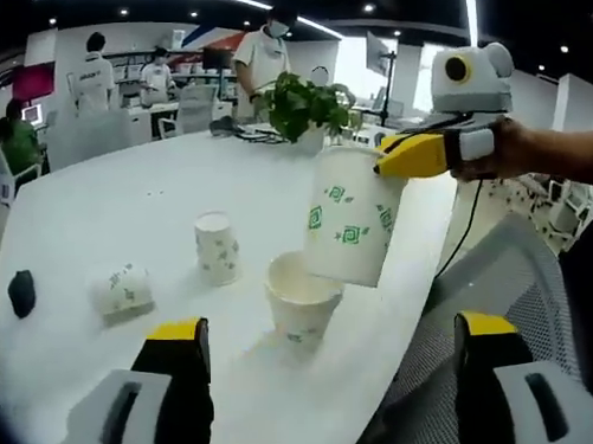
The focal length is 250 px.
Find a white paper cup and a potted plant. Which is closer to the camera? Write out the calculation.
White paper cup: pixel (354, 201), depth ≈ 15.3 cm
Potted plant: pixel (307, 110), depth ≈ 81.9 cm
Compare the depths: 15.3 < 81.9
Answer: white paper cup
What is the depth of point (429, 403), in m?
0.201
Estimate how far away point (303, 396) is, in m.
0.191
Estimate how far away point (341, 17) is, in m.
4.513
